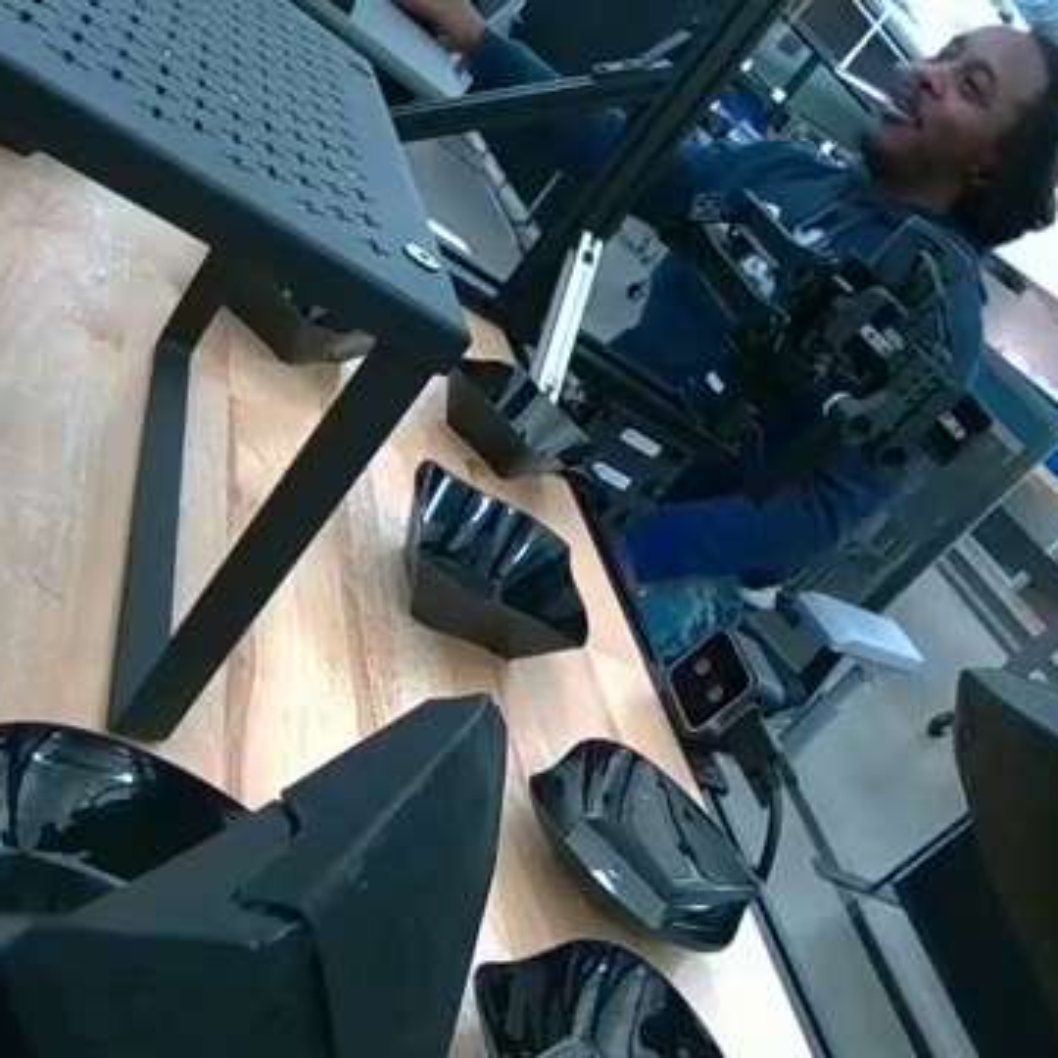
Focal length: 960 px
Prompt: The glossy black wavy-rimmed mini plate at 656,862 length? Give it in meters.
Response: 0.092

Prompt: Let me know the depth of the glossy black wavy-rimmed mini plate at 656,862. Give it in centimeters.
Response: 35.2

